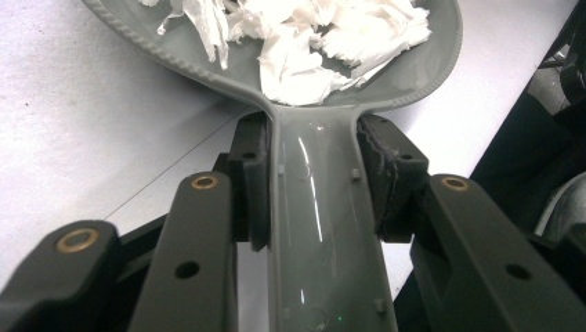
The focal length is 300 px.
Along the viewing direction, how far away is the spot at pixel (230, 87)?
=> It's about 0.099 meters away.
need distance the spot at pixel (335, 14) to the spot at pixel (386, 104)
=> I'd say 0.055 meters.
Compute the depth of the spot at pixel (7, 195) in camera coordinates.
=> 0.099 meters, roughly.
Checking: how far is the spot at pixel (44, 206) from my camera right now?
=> 0.101 meters from the camera.
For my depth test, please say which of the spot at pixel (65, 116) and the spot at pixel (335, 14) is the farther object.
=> The spot at pixel (335, 14), by depth.
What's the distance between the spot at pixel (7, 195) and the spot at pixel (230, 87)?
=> Somewhere around 0.082 meters.
